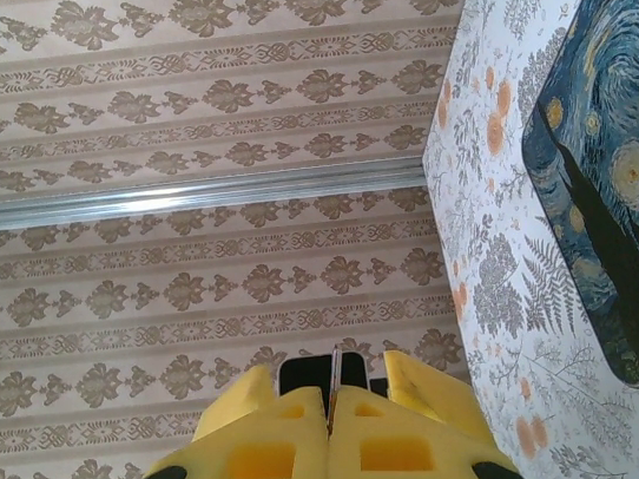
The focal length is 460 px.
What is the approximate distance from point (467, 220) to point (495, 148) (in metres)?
0.131

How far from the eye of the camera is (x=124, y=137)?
714 mm

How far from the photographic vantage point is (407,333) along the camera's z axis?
0.744 m

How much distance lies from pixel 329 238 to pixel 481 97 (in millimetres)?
400

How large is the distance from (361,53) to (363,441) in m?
0.605

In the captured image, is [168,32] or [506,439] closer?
[506,439]

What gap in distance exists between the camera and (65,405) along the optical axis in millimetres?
723

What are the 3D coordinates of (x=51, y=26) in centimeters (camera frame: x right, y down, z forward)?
(-30.9, -24.5, 52.4)

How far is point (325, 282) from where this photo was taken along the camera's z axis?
786 millimetres

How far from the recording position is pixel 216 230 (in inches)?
32.86

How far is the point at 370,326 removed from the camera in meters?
0.752

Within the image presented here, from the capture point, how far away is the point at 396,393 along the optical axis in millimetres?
110

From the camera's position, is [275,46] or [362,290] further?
[362,290]

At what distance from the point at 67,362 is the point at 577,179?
79.6cm

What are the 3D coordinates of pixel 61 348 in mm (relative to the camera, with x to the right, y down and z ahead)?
(-426, 180, 760)

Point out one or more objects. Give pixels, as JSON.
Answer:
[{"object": "key", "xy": [334, 391]}]

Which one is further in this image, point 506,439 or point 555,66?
point 506,439

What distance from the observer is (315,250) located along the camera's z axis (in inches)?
31.90
